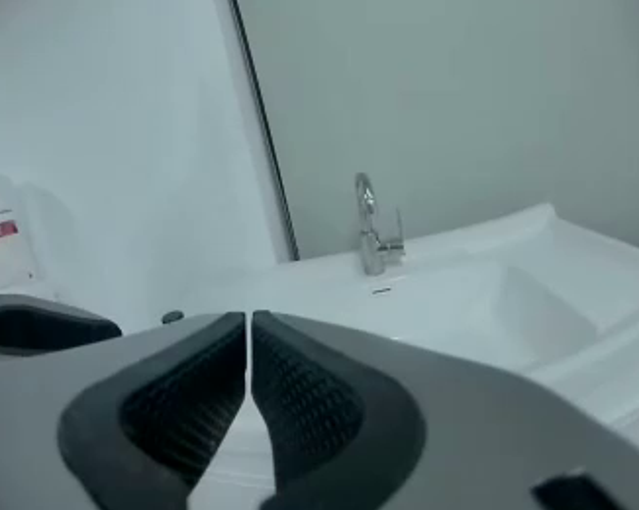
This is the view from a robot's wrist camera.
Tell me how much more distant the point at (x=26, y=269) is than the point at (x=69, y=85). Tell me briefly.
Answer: My estimate is 18.2 centimetres.
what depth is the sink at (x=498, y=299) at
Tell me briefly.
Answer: The camera is 68.0 centimetres from the sink at (x=498, y=299).
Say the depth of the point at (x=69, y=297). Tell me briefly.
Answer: Its depth is about 99.3 centimetres.
